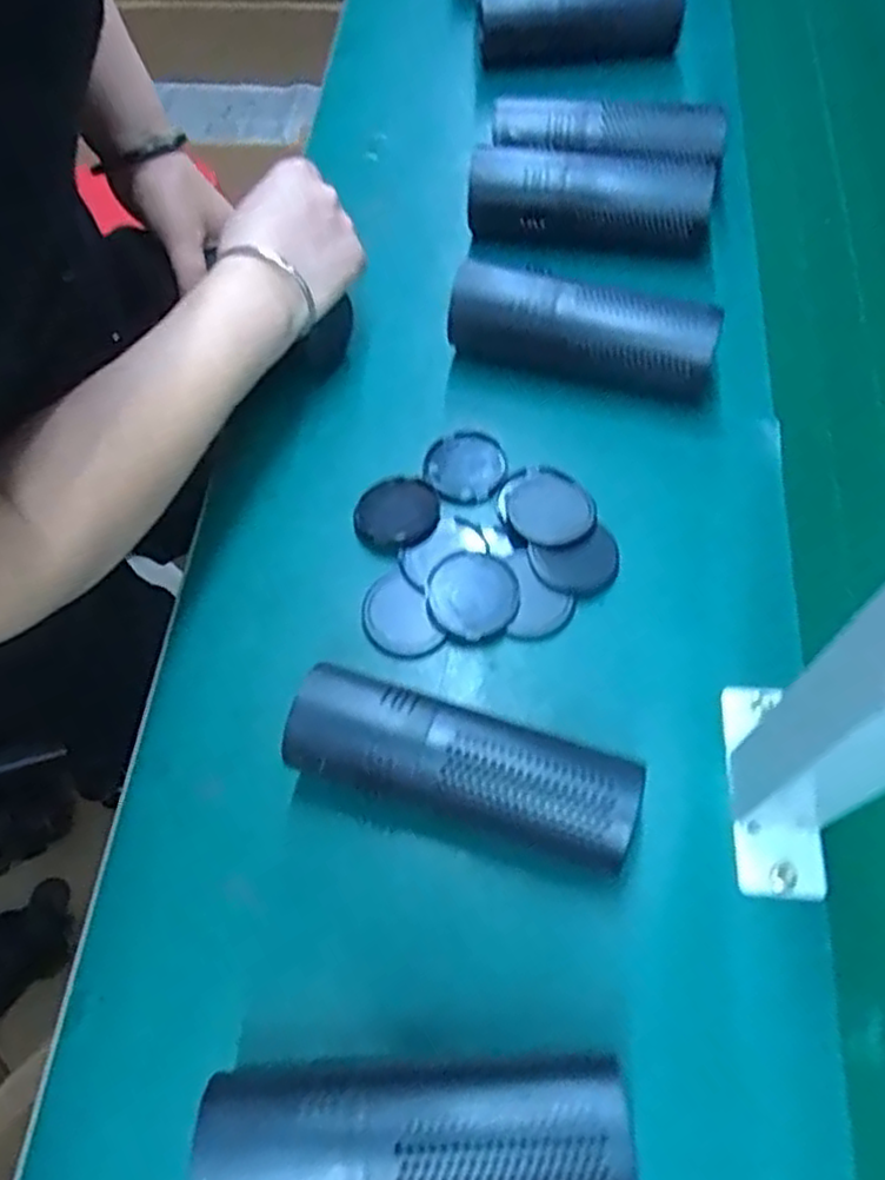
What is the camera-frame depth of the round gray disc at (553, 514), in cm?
48.3
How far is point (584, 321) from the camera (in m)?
0.492
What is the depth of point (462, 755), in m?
0.366
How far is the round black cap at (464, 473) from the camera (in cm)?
50.0
